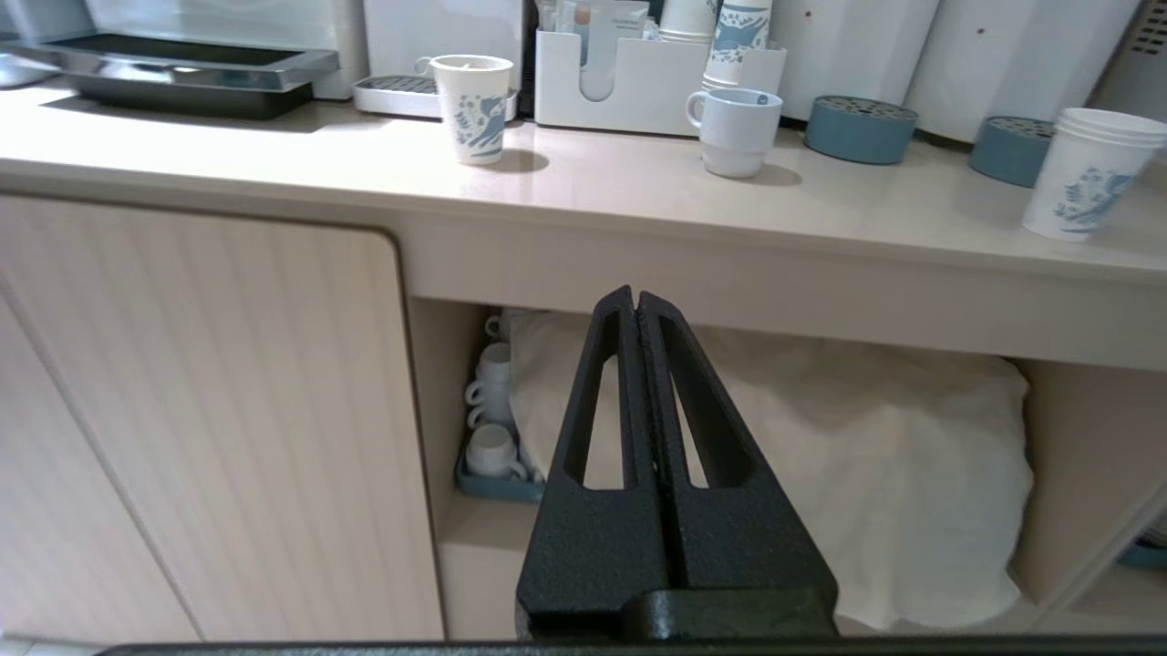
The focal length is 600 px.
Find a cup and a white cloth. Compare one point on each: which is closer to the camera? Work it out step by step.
Cup: at (735, 124), depth ≈ 56.8 cm
White cloth: at (885, 425), depth ≈ 75.2 cm
Compare the depths: 56.8 < 75.2
Closer: cup
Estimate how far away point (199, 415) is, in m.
0.667
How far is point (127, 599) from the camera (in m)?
0.919
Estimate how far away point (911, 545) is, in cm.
77.4
